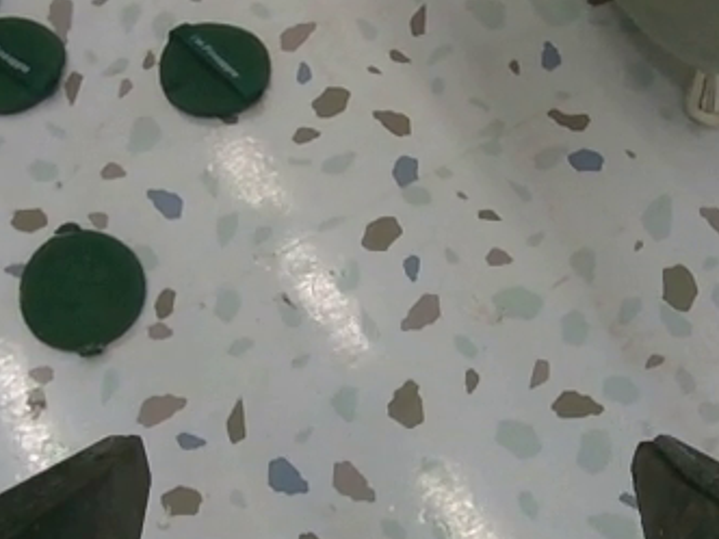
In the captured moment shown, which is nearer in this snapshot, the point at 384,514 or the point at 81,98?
the point at 384,514

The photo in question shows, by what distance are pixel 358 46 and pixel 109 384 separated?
0.639 feet

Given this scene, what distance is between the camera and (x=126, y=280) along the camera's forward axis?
0.367 m

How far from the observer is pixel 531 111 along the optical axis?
1.309ft

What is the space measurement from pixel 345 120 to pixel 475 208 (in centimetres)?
7.4

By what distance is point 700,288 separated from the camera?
1.183 ft

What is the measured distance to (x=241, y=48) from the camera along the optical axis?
0.411 metres

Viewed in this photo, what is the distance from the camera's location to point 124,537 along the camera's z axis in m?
0.137

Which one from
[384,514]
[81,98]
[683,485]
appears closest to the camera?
[683,485]

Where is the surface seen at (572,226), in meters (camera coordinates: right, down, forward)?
(0.094, -0.019, 0.375)

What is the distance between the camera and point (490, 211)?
37.9 centimetres

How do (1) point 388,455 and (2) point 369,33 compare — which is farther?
(2) point 369,33

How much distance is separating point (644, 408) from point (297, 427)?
0.142 m

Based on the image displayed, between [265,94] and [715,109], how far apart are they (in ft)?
0.669

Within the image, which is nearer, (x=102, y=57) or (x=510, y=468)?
(x=510, y=468)

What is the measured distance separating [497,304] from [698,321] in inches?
3.37

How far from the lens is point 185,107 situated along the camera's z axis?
1.318 ft

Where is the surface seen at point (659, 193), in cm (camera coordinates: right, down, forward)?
(13.4, -3.4, 38.0)

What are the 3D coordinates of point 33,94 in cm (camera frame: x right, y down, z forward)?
(-14.9, -8.0, 40.6)

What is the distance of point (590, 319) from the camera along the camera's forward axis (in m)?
0.357

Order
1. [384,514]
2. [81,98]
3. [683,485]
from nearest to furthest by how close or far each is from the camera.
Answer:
[683,485]
[384,514]
[81,98]

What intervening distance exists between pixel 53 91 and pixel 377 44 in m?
0.154

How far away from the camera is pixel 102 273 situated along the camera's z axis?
1.207 ft
